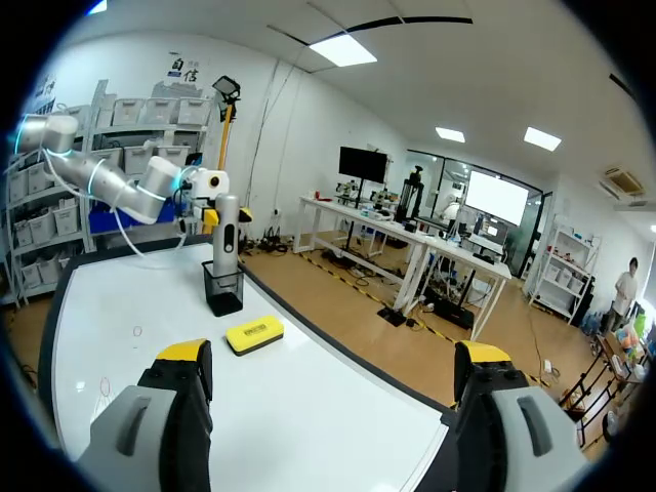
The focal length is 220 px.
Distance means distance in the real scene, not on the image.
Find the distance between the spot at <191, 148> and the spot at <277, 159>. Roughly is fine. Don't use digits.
Four feet

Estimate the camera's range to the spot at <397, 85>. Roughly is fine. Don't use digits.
Eight feet

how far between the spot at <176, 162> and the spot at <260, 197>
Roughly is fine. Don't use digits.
Five feet

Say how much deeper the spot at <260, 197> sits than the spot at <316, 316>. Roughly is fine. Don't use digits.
Three feet

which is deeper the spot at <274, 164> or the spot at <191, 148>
The spot at <274, 164>

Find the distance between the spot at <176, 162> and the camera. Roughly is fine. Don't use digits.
Four feet

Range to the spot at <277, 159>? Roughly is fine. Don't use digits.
Nine feet

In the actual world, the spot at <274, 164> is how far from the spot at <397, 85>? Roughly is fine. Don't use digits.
Seven feet

